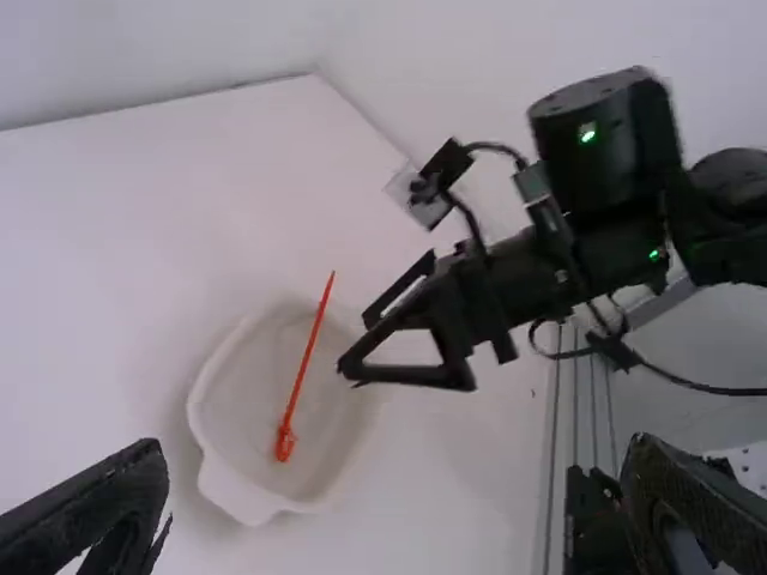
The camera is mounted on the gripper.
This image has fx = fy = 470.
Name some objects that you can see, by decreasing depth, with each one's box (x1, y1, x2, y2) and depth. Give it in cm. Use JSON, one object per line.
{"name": "red stick", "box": [274, 271, 336, 462], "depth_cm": 39.9}
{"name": "white bowl", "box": [187, 302, 381, 526], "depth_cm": 39.5}

